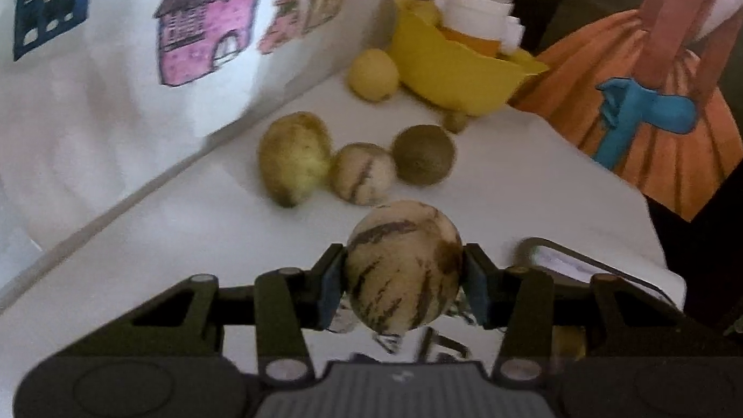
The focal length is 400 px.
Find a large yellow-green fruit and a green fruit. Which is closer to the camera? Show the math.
Large yellow-green fruit: pixel (404, 251), depth ≈ 13.6 cm
Green fruit: pixel (422, 151), depth ≈ 32.7 cm
Depths: 13.6 < 32.7
Closer to the camera: large yellow-green fruit
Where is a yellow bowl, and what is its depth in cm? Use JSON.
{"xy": [443, 71], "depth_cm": 44.6}
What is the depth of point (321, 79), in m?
0.41
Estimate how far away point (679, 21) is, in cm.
65.3
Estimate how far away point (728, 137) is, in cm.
71.1
